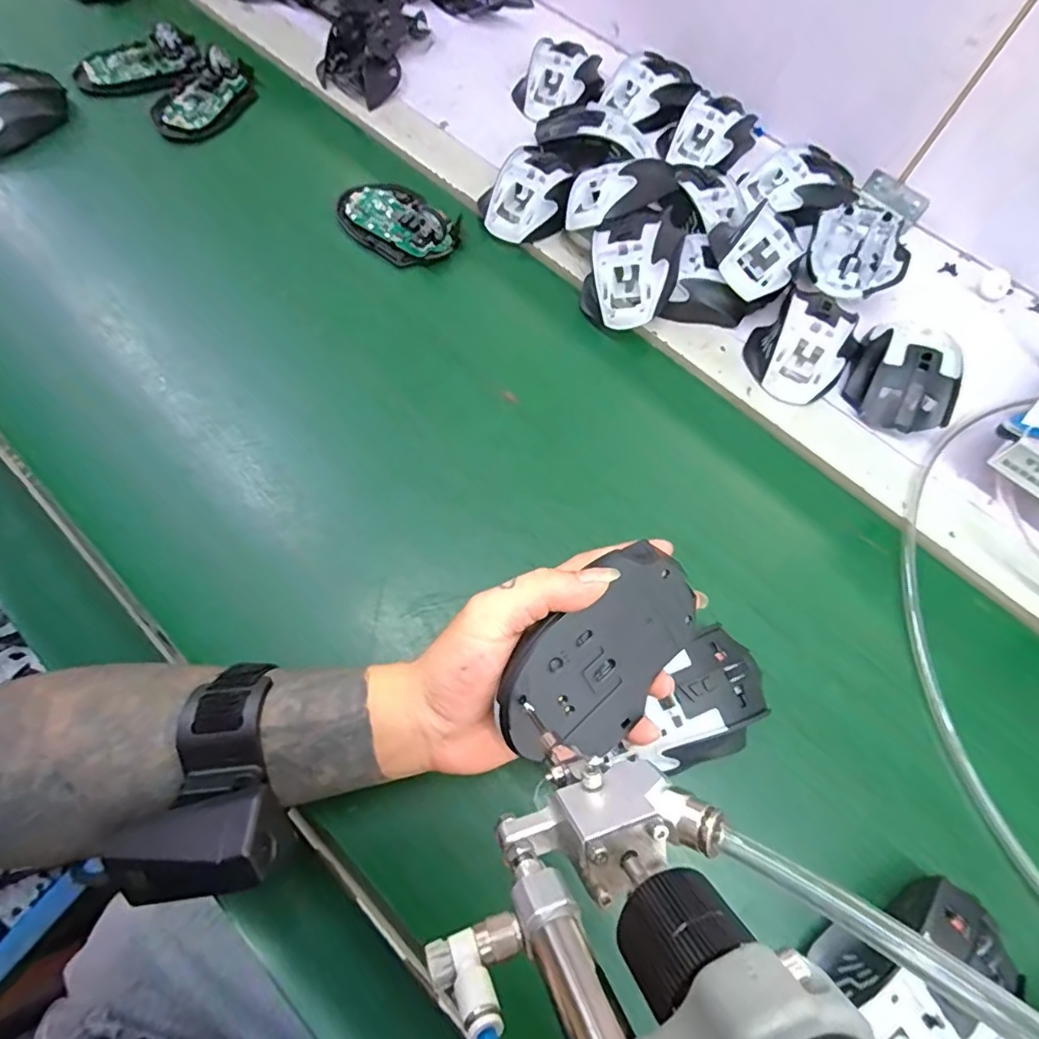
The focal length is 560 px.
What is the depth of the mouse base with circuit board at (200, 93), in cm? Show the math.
Endpoints: (242, 60), (167, 140)
Physical span ≈ 10.3 cm
Span in the image = √((242 - 167)² + (140 - 60)²) = 110 px
Depth = focal length · physical span / span in the image = 560 · 10.3 / 110 = 52.4 cm
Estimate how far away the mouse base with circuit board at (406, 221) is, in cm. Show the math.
Endpoints: (342, 194), (451, 254)
Physical span ≈ 10.7 cm
Span in the image = √((451 - 342)² + (254 - 194)²) = 124 px
Depth = focal length · physical span / span in the image = 560 · 10.7 / 124 = 48.3 cm
